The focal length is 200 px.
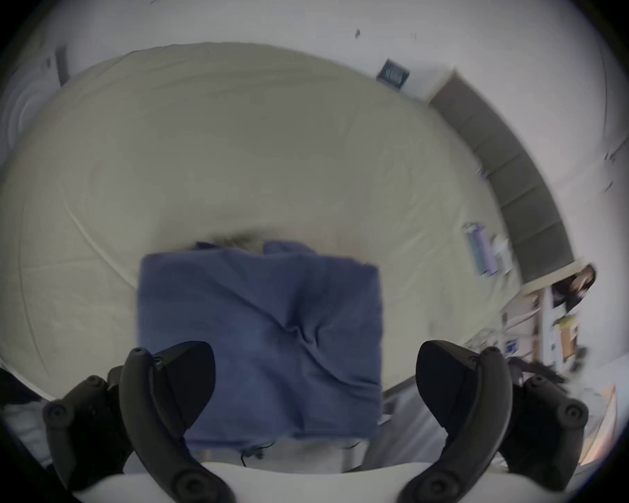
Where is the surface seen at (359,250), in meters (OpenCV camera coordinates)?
(0.079, -0.002, 0.338)

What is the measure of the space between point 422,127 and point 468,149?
309mm

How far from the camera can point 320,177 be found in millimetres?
360

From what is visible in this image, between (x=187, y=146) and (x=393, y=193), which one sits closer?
(x=187, y=146)

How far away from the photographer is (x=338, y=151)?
425mm

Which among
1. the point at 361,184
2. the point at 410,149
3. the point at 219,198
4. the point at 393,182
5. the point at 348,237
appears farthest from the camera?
the point at 410,149

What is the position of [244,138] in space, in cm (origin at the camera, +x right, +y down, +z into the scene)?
(-13.2, -21.0, 31.3)

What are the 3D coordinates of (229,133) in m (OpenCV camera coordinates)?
(-0.159, -0.221, 0.303)

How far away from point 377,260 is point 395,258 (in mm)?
58

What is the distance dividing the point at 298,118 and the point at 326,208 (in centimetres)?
27.0

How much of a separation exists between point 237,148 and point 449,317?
0.607 metres

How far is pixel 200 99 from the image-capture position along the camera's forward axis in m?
0.303

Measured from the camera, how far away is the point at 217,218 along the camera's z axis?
0.243 metres

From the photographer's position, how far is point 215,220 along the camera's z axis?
241mm

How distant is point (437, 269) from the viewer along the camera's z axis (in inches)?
17.74

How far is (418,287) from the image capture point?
38.4 cm

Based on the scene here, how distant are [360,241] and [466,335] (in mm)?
446

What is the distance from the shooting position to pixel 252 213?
0.269 meters

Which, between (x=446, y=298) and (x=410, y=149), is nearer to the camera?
(x=446, y=298)

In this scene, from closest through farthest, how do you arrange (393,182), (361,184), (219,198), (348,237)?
(219,198), (348,237), (361,184), (393,182)

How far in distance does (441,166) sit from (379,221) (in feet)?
1.707

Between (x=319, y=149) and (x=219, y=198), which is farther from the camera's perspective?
(x=319, y=149)

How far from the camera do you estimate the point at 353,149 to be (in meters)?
0.457
